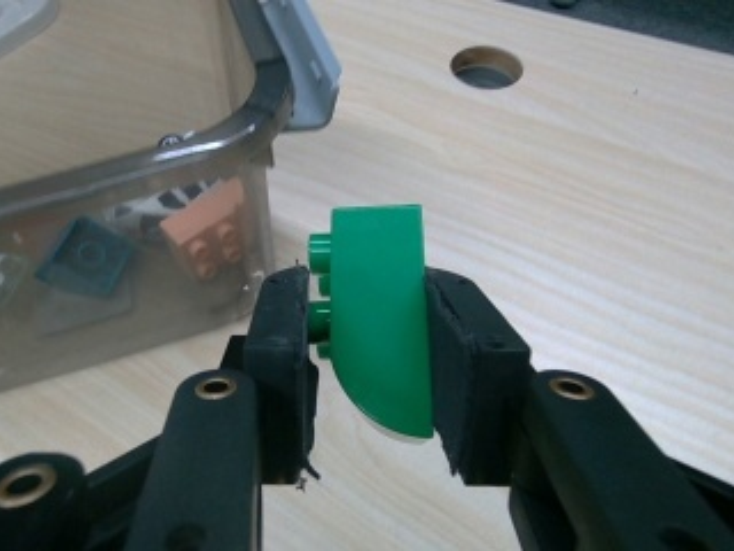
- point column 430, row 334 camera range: 9.9 centimeters
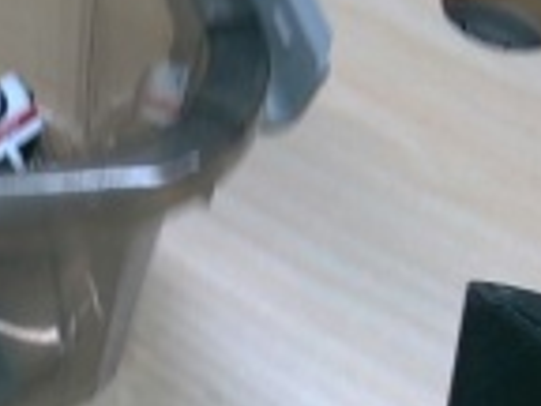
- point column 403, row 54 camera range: 34.9 centimeters
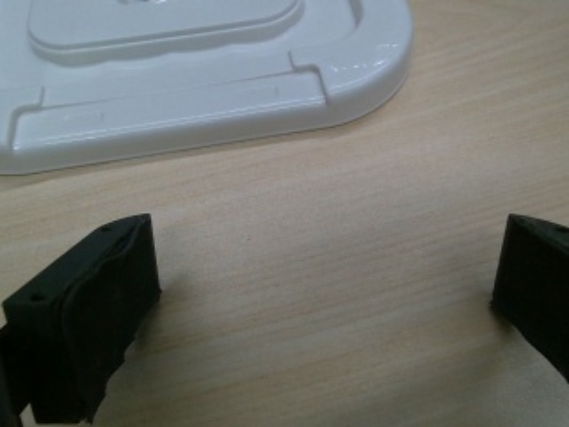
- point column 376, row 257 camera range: 10.7 centimeters
